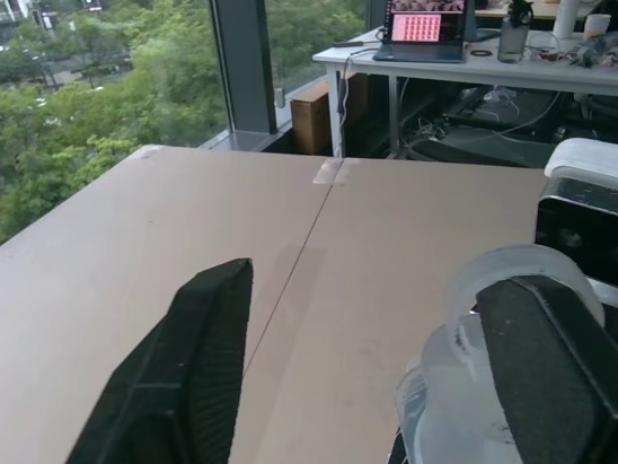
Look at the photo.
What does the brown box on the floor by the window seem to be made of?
Cardboard, it seems.
How much farther than pixel column 485, row 320 is pixel column 61, row 369 from the camera?
approximately 302 millimeters
What is the distance between the camera and pixel column 528, row 278?
approximately 84 millimeters
Depth estimate for the open laptop at column 425, row 22, please.
approximately 1511 millimeters
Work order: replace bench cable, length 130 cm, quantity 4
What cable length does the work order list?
130 cm
Where along the depth axis is pixel column 341, row 383, counting from the camera?
approximately 365 millimeters
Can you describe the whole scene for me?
A wide, pale tan work surface fills most of the view, with dark gripper fingers in the foreground and a translucent, ring-shaped item by the right one. Behind it, a white table holds an open laptop and assorted clutter, with cables and equipment underneath. Large windows on the left look out on green trees.
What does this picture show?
It shows a robot gripper's view over a mostly bare tan surface in a cluttered indoor workspace beside large windows.
